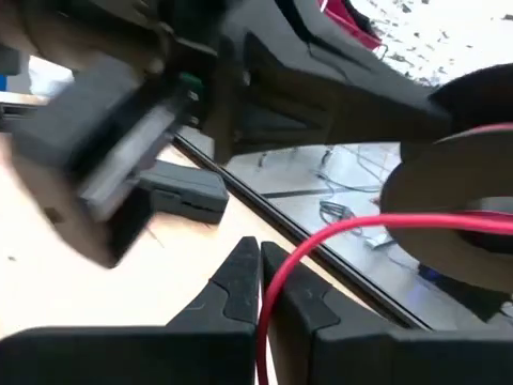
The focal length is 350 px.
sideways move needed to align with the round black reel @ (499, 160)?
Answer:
right 63 mm
